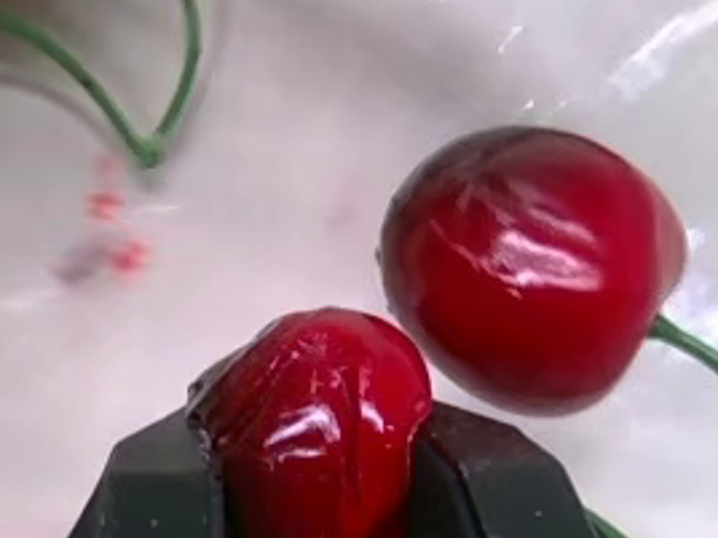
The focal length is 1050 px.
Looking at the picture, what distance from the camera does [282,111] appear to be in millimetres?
172

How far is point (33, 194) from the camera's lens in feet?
0.51

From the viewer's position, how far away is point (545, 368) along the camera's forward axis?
0.334 ft

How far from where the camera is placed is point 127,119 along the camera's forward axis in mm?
161

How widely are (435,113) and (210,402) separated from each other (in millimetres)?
105

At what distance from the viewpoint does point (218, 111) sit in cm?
16.7

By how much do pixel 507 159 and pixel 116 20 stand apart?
81mm

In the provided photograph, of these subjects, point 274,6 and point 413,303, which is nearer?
point 413,303

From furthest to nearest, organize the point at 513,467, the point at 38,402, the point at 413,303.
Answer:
1. the point at 38,402
2. the point at 413,303
3. the point at 513,467

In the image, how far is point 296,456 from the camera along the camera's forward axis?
0.275ft

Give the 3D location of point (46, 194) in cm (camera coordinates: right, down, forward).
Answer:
(-4.7, -1.1, 15.6)

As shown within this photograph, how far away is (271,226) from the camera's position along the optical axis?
6.76 inches

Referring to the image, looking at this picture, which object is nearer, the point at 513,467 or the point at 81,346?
the point at 513,467

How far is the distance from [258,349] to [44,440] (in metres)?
0.08

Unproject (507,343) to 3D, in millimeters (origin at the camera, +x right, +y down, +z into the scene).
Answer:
(14, 7, 101)

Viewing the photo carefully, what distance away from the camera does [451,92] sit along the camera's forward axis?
185 mm

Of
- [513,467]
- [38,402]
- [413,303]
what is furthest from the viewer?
[38,402]

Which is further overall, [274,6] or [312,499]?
[274,6]

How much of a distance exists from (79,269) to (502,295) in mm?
81

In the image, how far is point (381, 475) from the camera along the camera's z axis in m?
0.09

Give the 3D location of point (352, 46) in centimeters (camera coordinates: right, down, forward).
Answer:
(-0.2, -3.6, 17.7)
